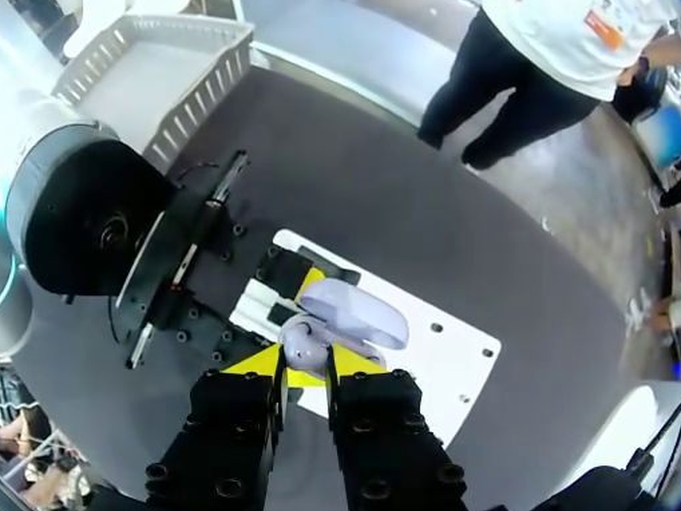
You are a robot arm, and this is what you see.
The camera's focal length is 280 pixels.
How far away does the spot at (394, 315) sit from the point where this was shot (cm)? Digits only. 10.9
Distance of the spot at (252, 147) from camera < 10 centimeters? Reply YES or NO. NO
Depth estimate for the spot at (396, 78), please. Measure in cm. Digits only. 111.0
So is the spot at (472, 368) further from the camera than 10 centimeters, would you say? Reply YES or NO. YES
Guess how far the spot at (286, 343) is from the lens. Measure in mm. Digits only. 111
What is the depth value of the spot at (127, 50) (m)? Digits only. 0.313
